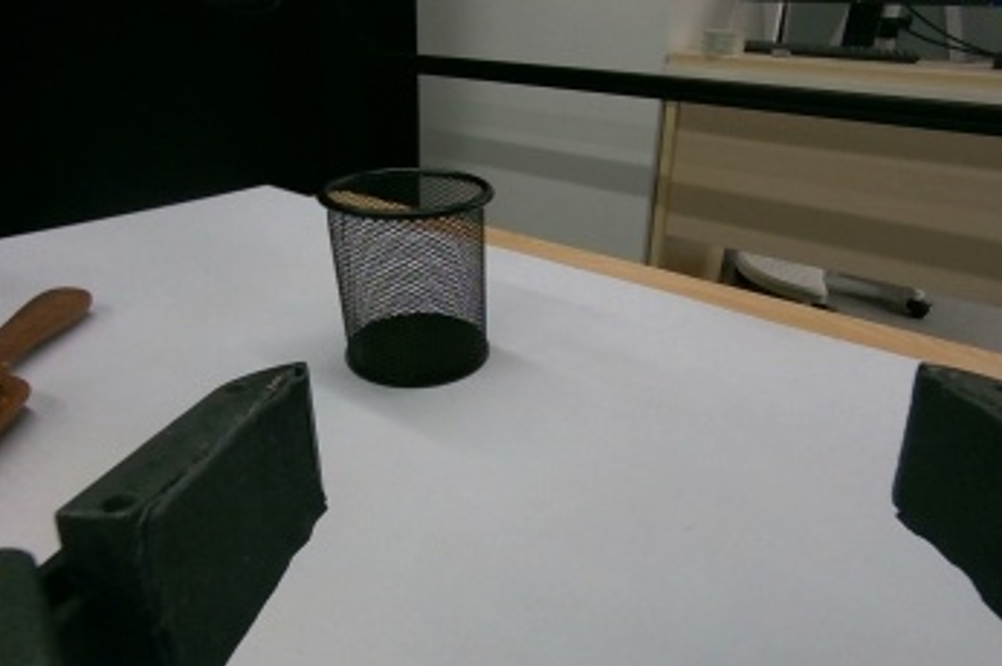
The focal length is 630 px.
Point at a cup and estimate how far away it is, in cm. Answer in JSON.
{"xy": [409, 273], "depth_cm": 30.7}
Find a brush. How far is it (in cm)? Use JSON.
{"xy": [4, 372], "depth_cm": 29.5}
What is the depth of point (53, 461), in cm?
26.9
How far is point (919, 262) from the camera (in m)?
1.30
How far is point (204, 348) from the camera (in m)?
0.36
